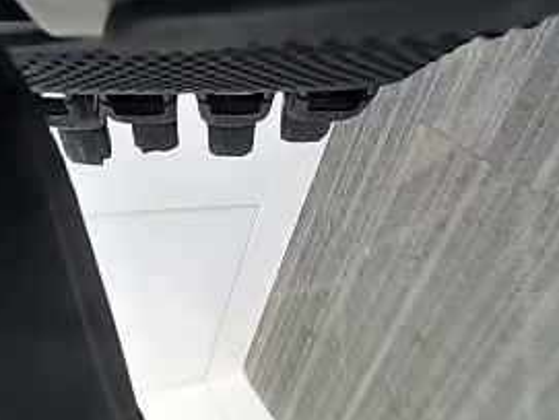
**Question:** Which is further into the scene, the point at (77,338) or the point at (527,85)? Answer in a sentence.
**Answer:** The point at (527,85) sits farther back.

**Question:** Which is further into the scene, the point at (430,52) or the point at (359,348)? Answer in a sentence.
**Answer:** The point at (359,348) sits farther back.

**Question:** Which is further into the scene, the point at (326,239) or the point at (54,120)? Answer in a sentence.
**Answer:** The point at (326,239) sits farther back.

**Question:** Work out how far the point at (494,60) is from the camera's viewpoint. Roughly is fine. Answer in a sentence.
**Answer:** Its depth is about 787 millimeters.

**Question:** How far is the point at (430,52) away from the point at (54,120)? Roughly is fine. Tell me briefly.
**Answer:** Roughly 64 millimeters.

